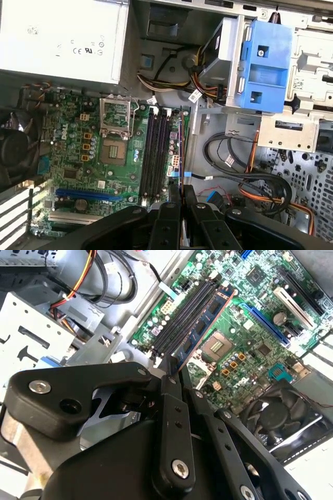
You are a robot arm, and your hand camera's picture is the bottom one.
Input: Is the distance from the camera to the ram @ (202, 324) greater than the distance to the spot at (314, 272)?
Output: No
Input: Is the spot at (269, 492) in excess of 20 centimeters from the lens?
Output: No
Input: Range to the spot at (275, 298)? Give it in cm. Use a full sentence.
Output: Judging by eye, the spot at (275, 298) is 30.4 centimeters from the camera.
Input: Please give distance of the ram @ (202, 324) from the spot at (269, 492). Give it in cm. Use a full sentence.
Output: From the ram @ (202, 324) to the spot at (269, 492) it is 10.4 centimeters.
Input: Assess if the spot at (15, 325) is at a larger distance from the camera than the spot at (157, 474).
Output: Yes
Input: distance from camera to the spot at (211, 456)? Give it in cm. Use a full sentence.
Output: The estimated depth of the spot at (211, 456) from the camera is 8.0 centimeters.
